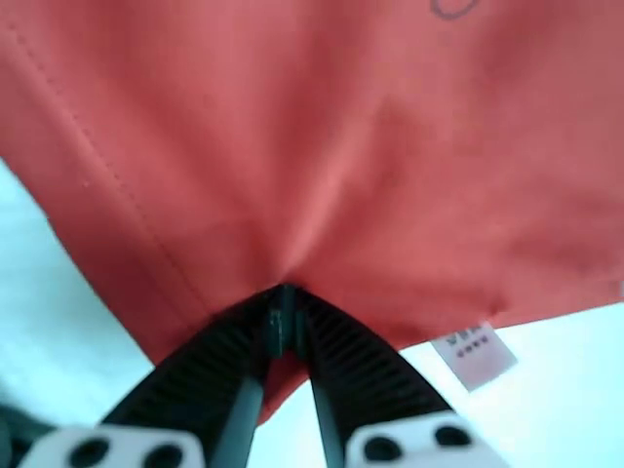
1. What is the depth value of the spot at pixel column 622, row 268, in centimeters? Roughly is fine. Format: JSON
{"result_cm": 14}
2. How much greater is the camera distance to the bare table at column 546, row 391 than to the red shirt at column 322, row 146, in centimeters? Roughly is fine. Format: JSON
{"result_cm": 5}
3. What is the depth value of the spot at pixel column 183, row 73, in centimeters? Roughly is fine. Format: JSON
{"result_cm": 10}
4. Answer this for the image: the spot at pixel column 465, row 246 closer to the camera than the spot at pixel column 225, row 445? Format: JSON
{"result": false}
